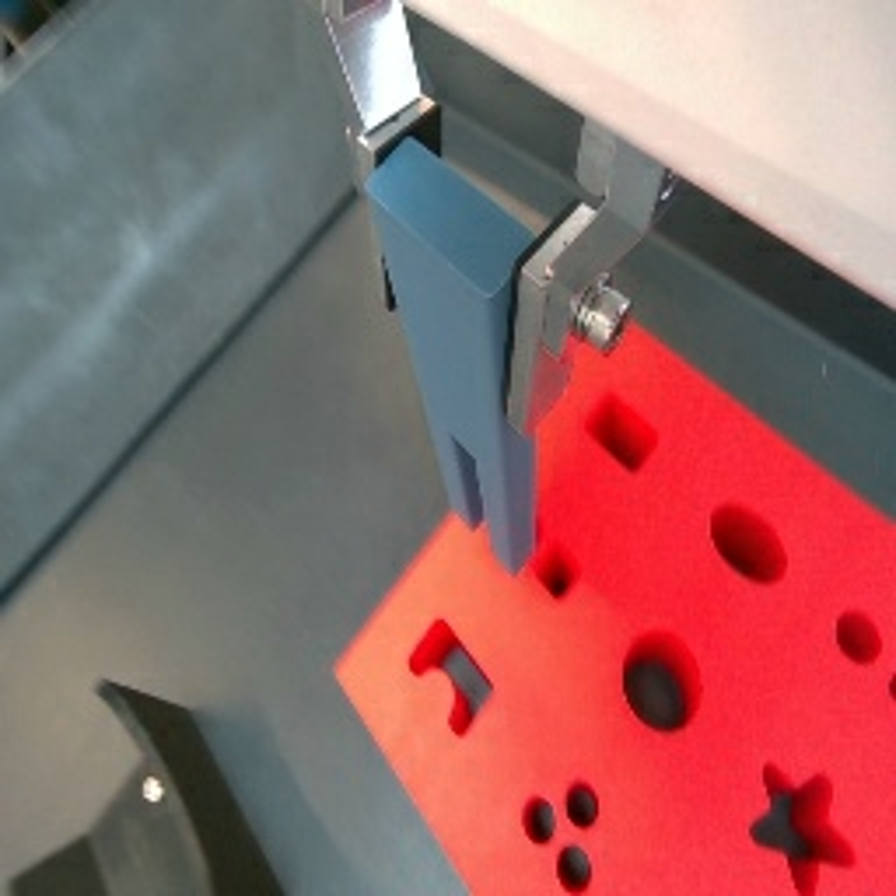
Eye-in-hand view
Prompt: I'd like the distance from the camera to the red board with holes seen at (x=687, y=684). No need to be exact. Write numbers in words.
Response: Two hundred seventy-three millimetres.

